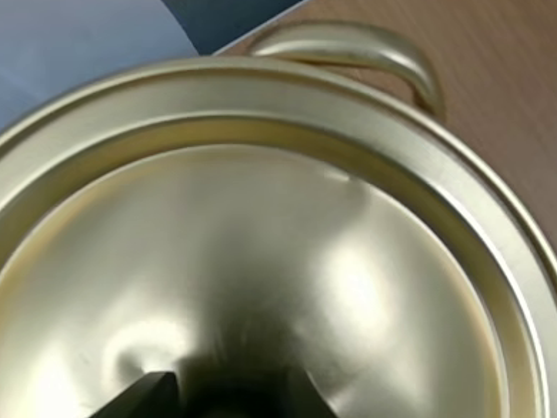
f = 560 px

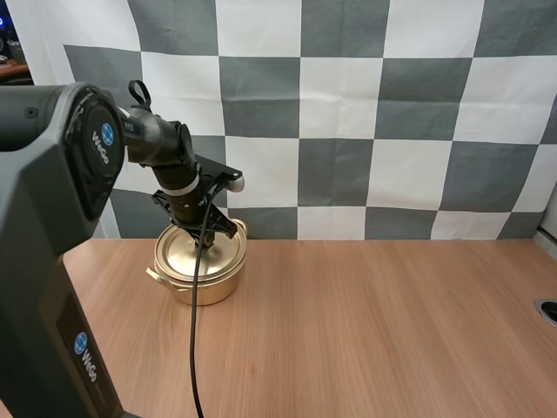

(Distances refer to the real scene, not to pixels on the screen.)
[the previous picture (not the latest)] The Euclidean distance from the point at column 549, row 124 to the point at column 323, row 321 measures 13 cm.
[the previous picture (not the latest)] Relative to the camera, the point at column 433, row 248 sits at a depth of 14 cm.
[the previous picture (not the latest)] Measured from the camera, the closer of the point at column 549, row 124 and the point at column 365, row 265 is the point at column 365, row 265.
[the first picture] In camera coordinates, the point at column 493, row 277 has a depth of 13 cm.
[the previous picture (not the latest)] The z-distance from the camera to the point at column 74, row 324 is 14 cm.
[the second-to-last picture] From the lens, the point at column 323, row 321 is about 14 cm away.
